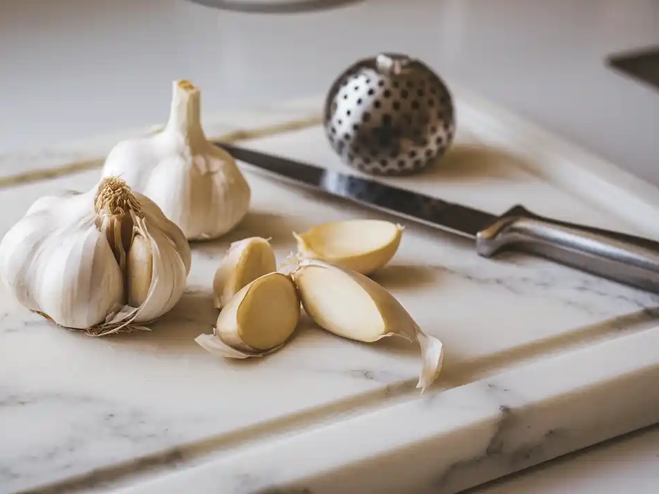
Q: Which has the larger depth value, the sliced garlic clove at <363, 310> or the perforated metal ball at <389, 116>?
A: perforated metal ball
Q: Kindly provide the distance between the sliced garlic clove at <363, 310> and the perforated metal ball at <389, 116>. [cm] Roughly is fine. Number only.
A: 11
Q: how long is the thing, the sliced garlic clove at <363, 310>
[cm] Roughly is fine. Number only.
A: 5
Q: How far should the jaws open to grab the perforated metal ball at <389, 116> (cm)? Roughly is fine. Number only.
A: 5
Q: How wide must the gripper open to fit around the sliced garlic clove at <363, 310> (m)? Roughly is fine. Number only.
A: 0.02
